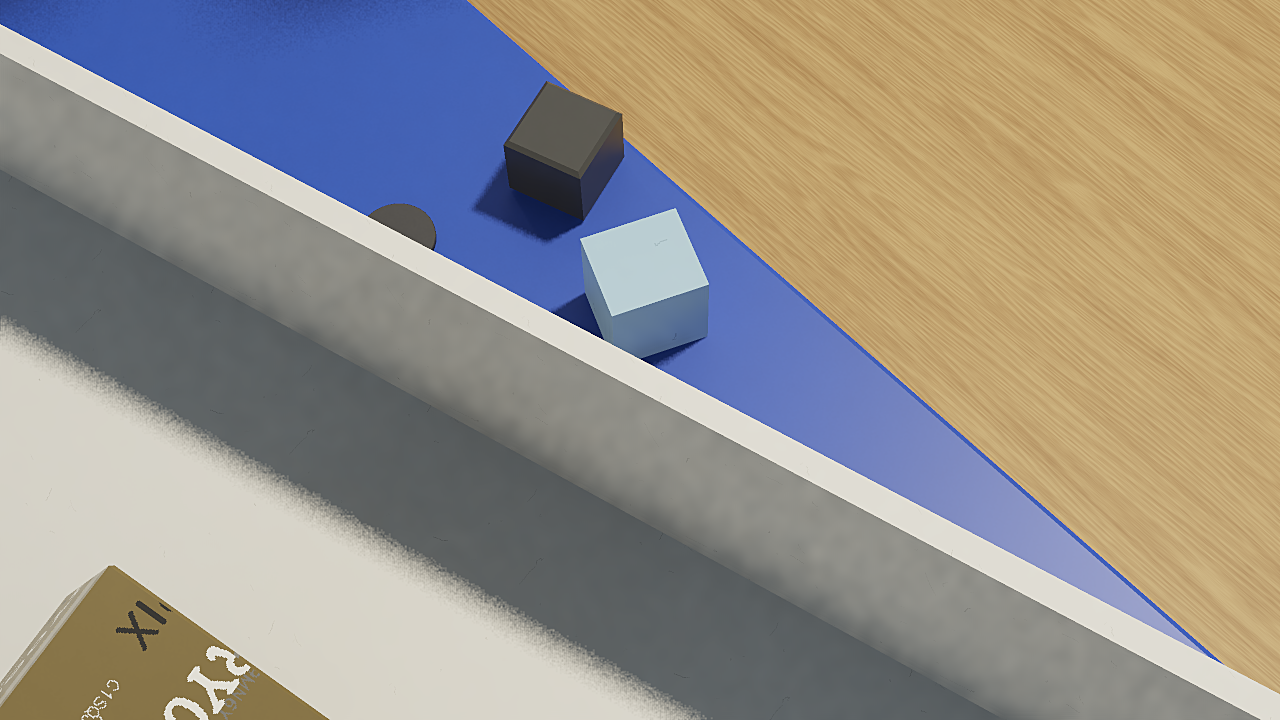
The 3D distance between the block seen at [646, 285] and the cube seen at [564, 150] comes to 4.8 cm.
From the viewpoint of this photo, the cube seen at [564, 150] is 48.8 cm away.
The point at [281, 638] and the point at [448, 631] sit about 3.9 cm from each other.
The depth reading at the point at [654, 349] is 48.4 cm.
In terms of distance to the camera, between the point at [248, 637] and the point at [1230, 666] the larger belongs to the point at [1230, 666].
